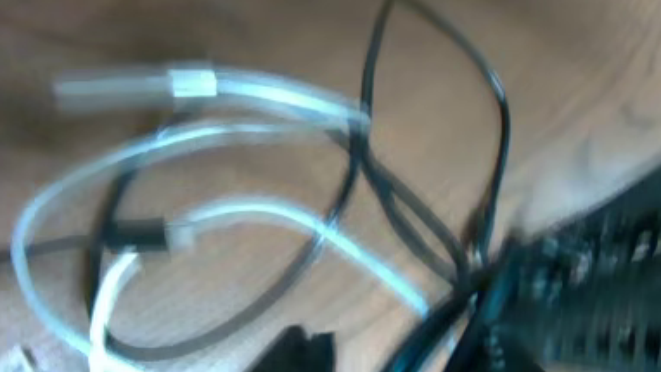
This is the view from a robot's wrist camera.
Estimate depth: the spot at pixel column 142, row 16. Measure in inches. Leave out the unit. 9.2
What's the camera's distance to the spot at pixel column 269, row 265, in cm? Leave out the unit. 25.2
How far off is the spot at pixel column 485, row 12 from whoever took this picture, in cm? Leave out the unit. 33.2
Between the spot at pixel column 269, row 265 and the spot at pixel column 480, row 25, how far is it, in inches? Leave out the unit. 7.6
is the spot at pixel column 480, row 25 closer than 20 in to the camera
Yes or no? Yes
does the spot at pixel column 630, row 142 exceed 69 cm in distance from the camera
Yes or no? No
